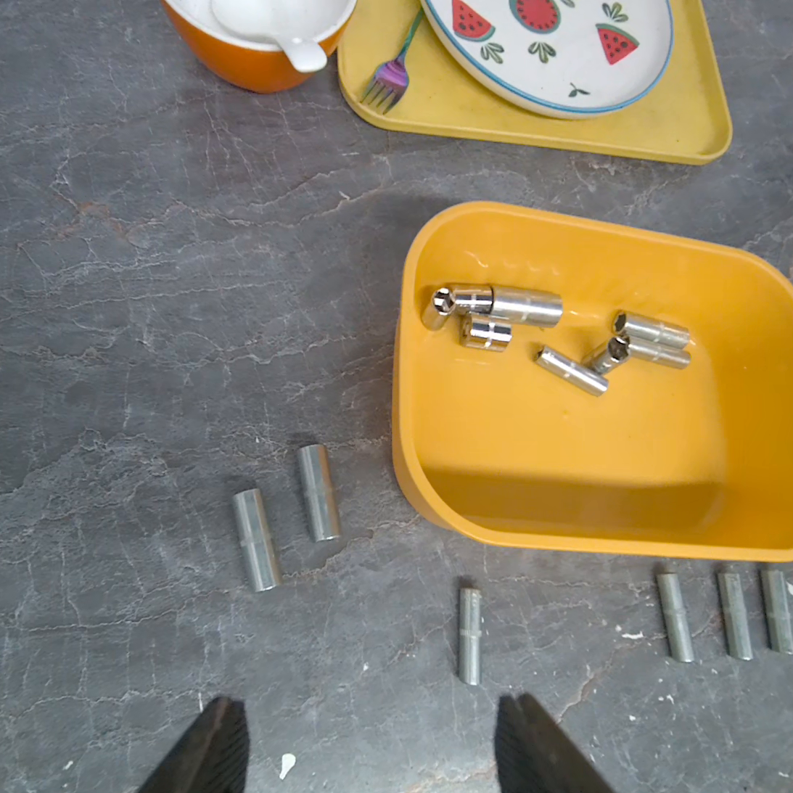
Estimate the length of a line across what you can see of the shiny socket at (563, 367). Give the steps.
Physical size: about 4.8 cm
Edges: (538, 353), (606, 390)
Apparent size = sqrt((606 - 538)^2 + (390 - 353)^2) = 77 px
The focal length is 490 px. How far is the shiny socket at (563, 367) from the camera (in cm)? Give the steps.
Distance from the camera = focal length * physical size / apparent size = 490 * 4.8 / 77 = 30.5 cm
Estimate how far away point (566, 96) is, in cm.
35.1
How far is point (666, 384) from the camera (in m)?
0.326
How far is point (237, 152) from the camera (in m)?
0.304
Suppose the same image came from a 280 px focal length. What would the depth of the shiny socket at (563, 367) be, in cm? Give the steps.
Distance from the camera = focal length * physical size / apparent size = 280 * 4.8 / 77 = 17.5 cm
